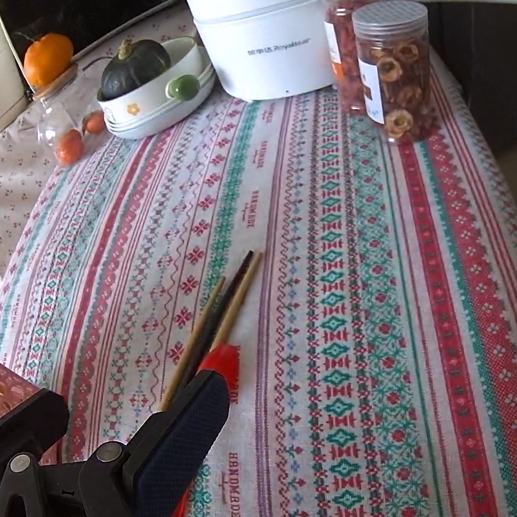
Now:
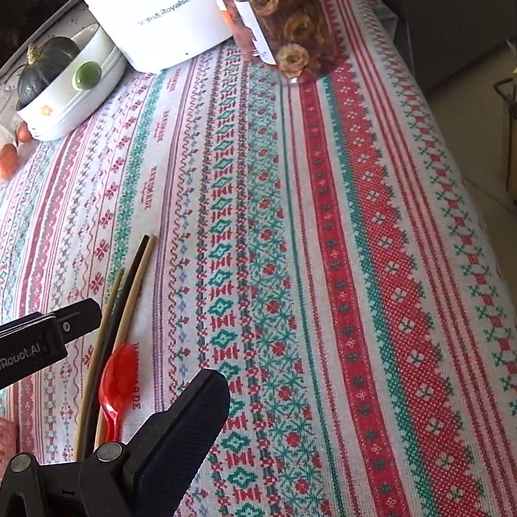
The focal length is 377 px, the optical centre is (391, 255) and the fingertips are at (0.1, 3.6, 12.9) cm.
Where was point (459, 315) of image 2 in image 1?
out of view
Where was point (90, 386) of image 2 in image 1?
[179, 378]
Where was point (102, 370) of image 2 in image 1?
[197, 366]
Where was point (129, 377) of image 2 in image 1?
[229, 374]
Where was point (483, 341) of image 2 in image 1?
out of view
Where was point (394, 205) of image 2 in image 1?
[488, 260]
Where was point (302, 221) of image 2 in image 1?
[410, 262]
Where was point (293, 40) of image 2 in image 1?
[404, 106]
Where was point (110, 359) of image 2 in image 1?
[207, 357]
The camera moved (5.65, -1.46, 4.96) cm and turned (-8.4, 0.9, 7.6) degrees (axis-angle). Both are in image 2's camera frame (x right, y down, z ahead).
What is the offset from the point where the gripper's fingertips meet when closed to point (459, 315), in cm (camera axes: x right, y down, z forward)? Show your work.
Match in image 1: out of view, so can't triangulate
Depth by eye ≈ 16.4 cm
Right of the camera = (x - centre x) · depth / focal length = (459 - 391) · 16.4 / 377 = 3.0 cm
Down from the camera = (y - centre y) · depth / focal length = (315 - 255) · 16.4 / 377 = 2.6 cm
Offset = (right, down, depth) - fingertips = (3.0, 2.6, 16.4) - (0.1, 3.6, 12.9) = (2.9, -1.0, 3.5) cm
Would the fingertips close on that exact spot? no
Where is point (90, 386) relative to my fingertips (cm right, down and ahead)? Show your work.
Match in image 1: (179, 378)
Lens distortion: too large to triangulate
Depth by eye ≈ 17.3 cm
Right of the camera ≈ -19.3 cm
Down from the camera ≈ 8.4 cm
Offset = (right, down, depth) - fingertips = (-19.3, 8.4, 17.3) - (0.1, 3.6, 12.9) = (-19.4, 4.8, 4.4) cm
Would the fingertips close on that exact spot? no
